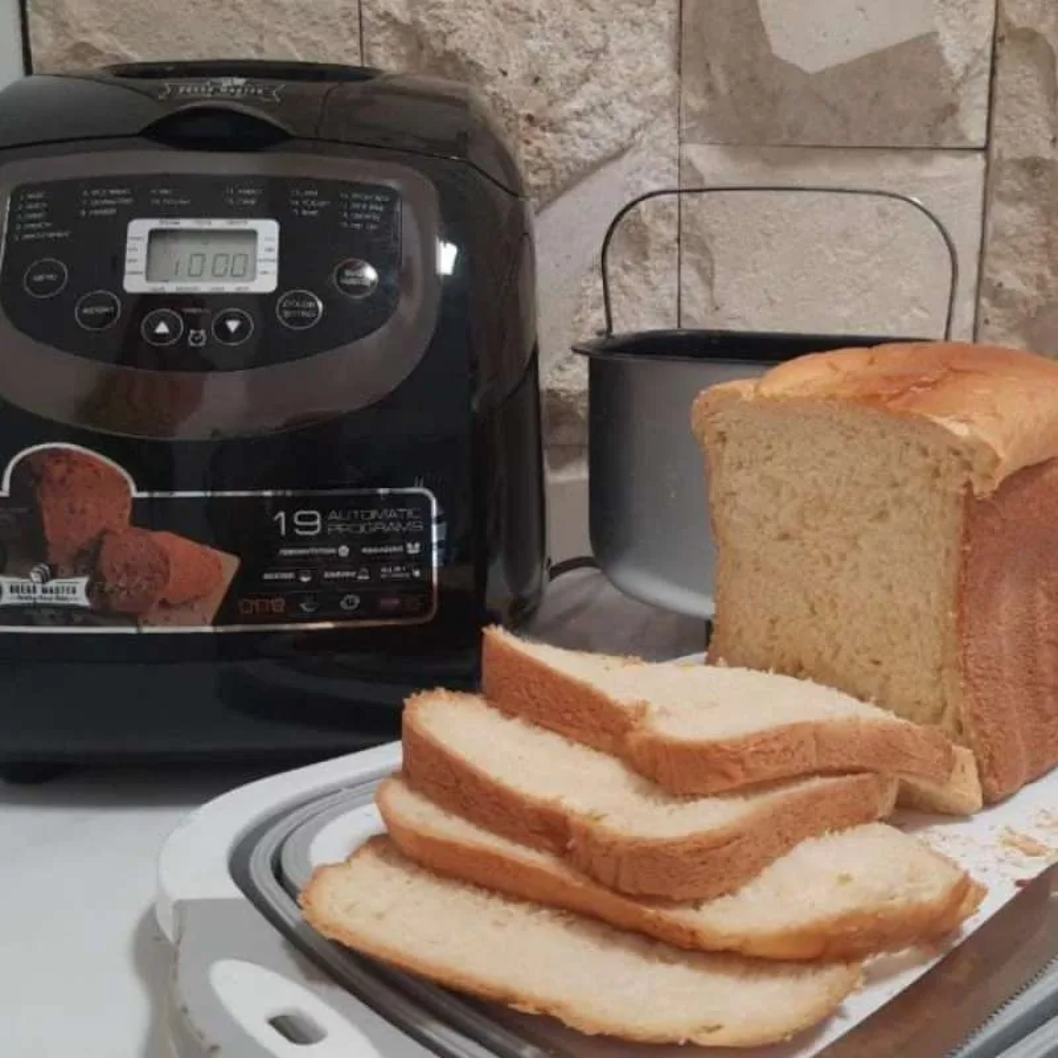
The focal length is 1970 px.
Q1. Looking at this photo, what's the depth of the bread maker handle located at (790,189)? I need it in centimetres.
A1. Roughly 74.9cm from the viewpoint.

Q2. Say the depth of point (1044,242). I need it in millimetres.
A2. It's 878mm away.

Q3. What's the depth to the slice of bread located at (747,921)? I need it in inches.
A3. Somewhere near 19.3in.

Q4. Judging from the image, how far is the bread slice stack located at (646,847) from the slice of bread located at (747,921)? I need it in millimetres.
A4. Straight line: 31mm.

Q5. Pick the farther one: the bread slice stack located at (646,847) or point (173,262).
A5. Point (173,262) is farther.

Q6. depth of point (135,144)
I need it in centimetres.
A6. The depth is 61.5cm.

